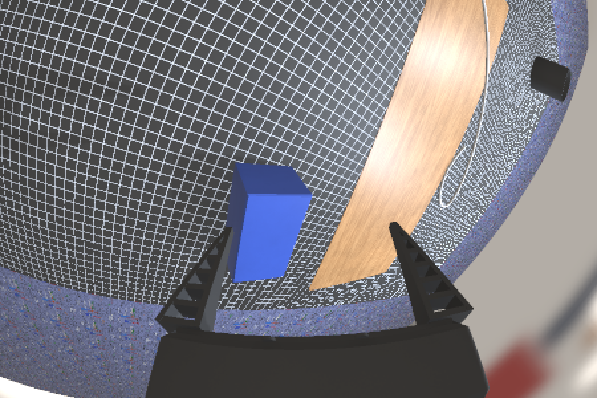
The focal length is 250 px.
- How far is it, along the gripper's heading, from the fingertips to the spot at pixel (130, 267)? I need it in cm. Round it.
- about 4 cm
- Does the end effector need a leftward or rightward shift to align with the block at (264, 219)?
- left
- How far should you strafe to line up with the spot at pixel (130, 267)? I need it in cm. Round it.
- left: 22 cm
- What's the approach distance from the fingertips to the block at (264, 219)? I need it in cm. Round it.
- about 5 cm
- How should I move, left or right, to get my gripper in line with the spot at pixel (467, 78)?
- right
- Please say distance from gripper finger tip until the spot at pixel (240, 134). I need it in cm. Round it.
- about 12 cm
